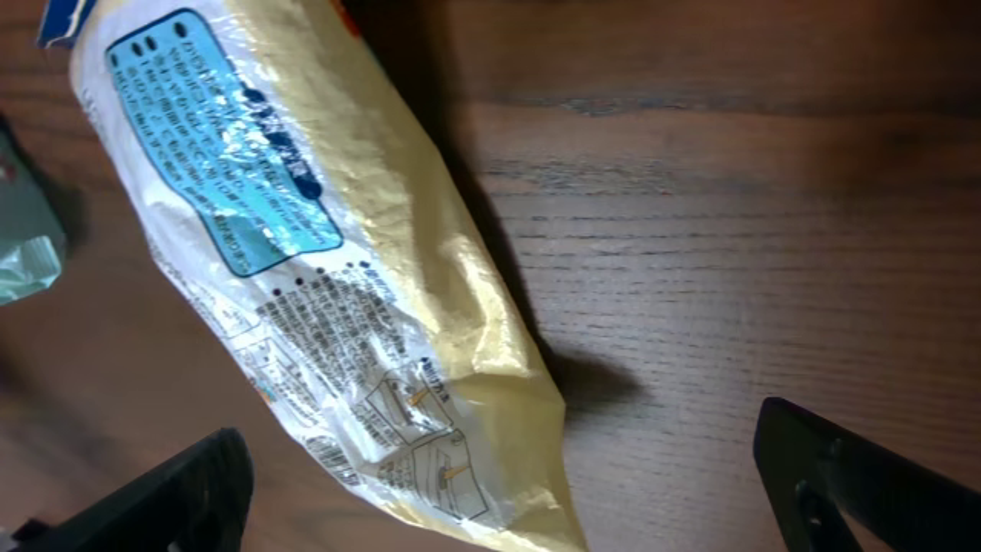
**Question:** If the gripper pushed the teal packet at <32, 236> sideways away from itself, which way would the teal packet at <32, 236> slide, left or right, from the camera's view?
**Answer:** left

**Question:** Suppose a fan blew on the snack bag at <314, 239> from the side that faces the centre of the picture. Which way would it get pushed, right or left?
**Answer:** left

**Question:** In normalised coordinates running from -1 at the left edge to +1 at the right edge, is the teal packet at <32, 236>'s horizontal coordinate positive or negative?
**Answer:** negative

